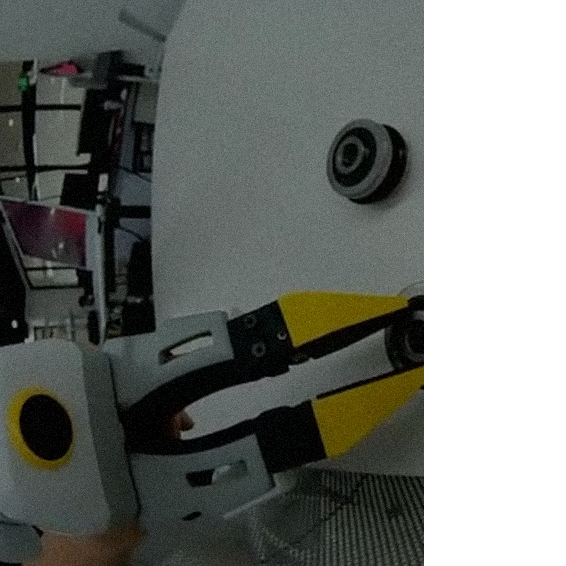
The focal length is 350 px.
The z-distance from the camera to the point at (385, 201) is 5.9 inches.
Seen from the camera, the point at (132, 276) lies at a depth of 108.4 inches.
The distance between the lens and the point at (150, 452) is 4.8 inches.
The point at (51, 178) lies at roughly 146.3 inches from the camera.
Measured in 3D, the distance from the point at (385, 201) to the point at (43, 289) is 220.8 inches.
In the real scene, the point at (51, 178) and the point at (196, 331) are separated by 169.1 inches, point to point.
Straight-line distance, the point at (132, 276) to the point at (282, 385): 103.2 inches.
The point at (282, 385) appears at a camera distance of 9.0 inches.
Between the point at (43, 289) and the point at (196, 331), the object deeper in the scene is the point at (43, 289).
